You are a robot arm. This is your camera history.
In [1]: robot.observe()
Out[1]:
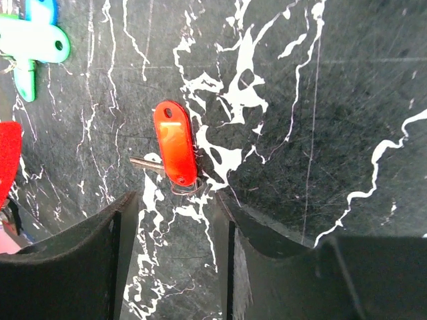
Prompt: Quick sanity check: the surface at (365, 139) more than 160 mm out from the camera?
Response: nope

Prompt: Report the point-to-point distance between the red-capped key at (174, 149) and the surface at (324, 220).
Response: 81 mm

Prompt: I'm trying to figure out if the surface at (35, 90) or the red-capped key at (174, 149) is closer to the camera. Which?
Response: the red-capped key at (174, 149)

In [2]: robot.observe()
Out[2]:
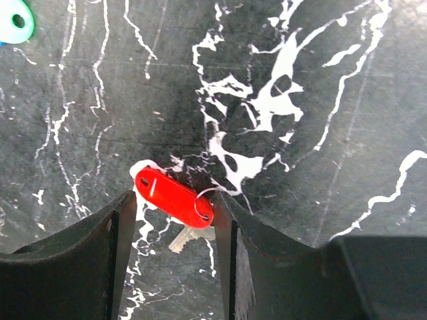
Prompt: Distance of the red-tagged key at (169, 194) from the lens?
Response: 153 mm

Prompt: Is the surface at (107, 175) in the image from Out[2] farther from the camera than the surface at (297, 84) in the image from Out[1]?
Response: yep

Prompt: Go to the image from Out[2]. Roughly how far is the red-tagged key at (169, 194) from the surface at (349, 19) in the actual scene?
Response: 109 mm

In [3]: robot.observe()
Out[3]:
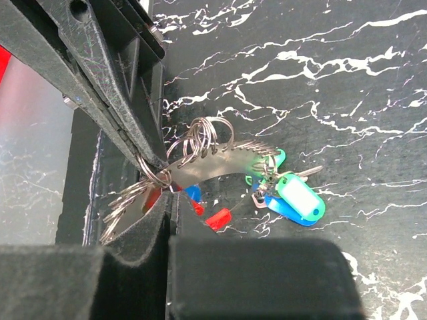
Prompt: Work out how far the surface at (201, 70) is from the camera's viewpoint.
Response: 365 mm

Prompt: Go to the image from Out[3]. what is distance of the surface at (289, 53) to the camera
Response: 326 mm

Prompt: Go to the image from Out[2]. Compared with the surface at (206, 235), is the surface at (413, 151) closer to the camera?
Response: yep

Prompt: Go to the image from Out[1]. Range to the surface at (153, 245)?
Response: 222 mm

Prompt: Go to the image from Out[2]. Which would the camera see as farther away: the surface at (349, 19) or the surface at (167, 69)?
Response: the surface at (167, 69)

